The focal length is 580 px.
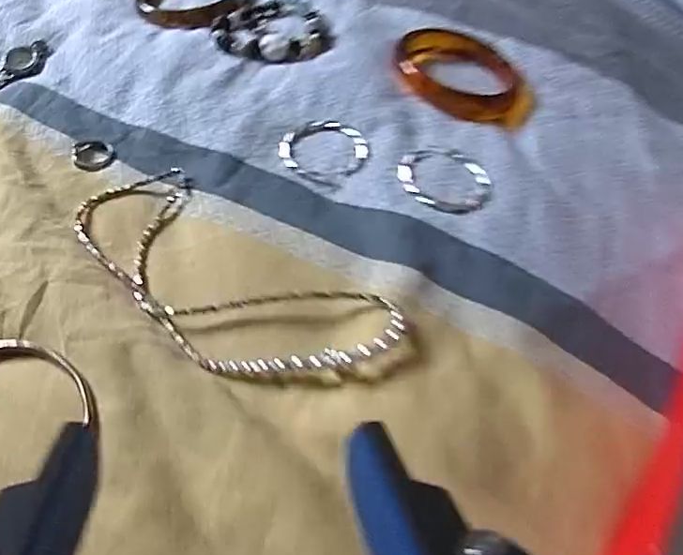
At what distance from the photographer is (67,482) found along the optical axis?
9.0cm

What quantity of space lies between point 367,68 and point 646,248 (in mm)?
174

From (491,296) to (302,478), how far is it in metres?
0.101

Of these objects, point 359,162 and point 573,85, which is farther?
point 573,85

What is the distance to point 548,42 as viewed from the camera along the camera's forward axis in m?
0.344

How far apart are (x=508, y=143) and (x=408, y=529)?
0.234 metres

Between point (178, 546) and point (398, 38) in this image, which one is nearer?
point (178, 546)

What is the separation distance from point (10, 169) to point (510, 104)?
26.2cm

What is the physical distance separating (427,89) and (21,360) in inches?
9.35

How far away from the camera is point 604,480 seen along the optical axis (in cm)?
18.5

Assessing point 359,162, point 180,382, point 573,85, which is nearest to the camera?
point 180,382

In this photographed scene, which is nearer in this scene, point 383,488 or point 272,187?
point 383,488

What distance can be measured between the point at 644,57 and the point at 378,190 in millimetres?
266

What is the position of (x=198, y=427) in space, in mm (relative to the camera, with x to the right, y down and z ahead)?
(-45, 49, 179)

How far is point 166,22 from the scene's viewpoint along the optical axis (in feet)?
1.053

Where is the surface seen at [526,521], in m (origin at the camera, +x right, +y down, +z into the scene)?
(0.064, 0.079, 0.172)

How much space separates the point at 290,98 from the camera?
28.3 centimetres

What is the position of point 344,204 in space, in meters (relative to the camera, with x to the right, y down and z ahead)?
(0.002, -0.031, 0.243)

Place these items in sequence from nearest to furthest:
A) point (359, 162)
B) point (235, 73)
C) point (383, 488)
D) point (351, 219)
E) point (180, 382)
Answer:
point (383, 488), point (180, 382), point (351, 219), point (359, 162), point (235, 73)

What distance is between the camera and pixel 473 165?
0.266 meters

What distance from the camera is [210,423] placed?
18.0 cm

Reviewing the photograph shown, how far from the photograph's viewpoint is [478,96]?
291 mm

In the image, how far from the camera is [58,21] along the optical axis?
12.59 inches
